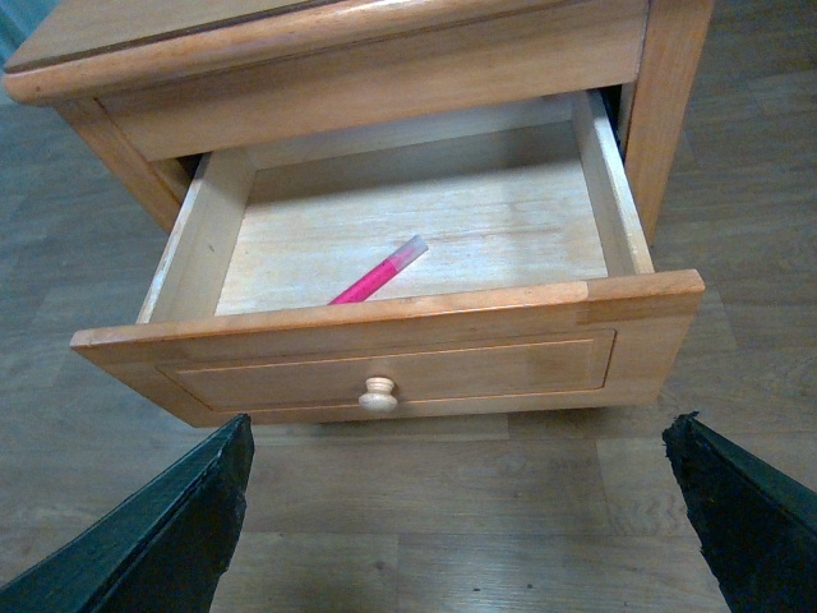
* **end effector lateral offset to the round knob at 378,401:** Left by 2.8 centimetres.
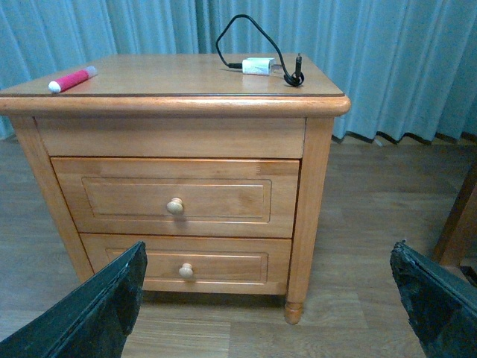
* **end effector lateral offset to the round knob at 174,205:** Left by 10.6 centimetres.
